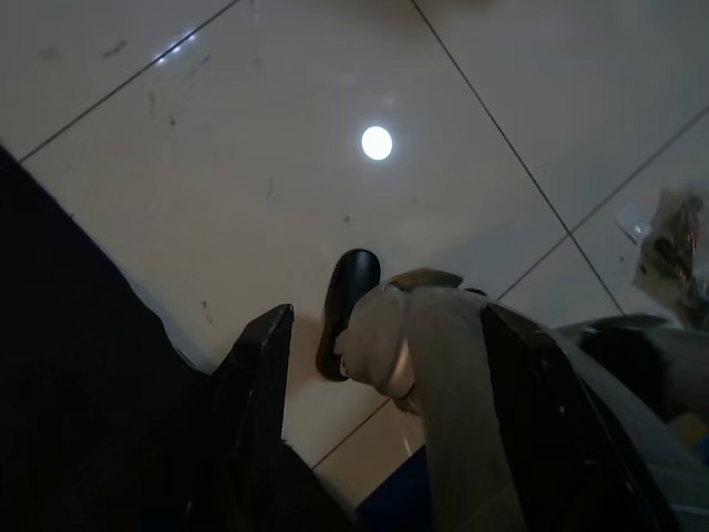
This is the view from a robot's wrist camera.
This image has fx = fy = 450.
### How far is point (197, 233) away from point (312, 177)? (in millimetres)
Approx. 174 mm

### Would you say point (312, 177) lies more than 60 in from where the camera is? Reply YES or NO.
NO

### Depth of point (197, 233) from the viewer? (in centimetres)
Approx. 59.7 cm

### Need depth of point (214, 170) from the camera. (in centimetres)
Approx. 59.7 cm

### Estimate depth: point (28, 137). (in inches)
Approx. 22.0 in

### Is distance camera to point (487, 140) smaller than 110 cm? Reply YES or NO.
YES

